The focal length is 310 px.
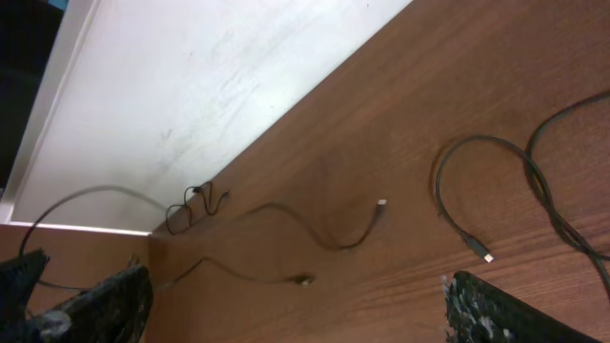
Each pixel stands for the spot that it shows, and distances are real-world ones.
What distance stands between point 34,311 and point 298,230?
726 millimetres

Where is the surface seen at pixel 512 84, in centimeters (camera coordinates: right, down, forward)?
(24.8, -10.3, 36.2)

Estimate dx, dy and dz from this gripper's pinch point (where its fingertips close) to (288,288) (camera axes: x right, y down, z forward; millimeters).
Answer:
(-24, 169, 443)

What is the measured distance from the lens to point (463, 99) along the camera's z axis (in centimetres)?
39.9

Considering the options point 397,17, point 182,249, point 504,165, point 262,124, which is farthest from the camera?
point 182,249

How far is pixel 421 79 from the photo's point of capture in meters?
0.450

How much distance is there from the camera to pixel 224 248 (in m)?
0.708

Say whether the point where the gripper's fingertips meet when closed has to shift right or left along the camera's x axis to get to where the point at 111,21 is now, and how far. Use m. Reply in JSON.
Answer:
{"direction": "left", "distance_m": 0.269}

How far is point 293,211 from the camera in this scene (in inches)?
22.69

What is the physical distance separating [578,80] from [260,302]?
563 mm

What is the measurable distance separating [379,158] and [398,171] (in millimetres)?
40

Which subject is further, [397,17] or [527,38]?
[397,17]

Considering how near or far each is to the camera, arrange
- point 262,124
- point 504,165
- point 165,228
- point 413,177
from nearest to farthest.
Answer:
point 504,165 < point 413,177 < point 262,124 < point 165,228

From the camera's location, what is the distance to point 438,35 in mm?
447

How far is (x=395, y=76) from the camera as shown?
1.594 feet

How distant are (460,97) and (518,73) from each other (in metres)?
0.066

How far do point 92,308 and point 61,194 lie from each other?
34.69 inches

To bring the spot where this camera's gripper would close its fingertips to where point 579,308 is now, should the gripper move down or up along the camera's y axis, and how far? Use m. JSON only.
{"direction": "down", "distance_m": 0.090}

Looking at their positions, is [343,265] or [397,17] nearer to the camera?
[343,265]

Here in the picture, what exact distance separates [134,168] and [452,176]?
2.221ft

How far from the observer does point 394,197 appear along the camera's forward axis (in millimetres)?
437

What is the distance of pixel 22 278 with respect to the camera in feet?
1.054

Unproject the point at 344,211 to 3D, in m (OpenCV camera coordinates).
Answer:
(0.067, 0.065, 0.493)

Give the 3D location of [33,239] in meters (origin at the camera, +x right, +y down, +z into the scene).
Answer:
(-0.721, 0.184, 0.822)

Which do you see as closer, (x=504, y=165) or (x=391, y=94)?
(x=504, y=165)

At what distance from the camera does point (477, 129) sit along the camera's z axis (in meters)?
0.378

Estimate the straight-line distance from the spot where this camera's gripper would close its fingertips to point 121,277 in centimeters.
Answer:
5.0
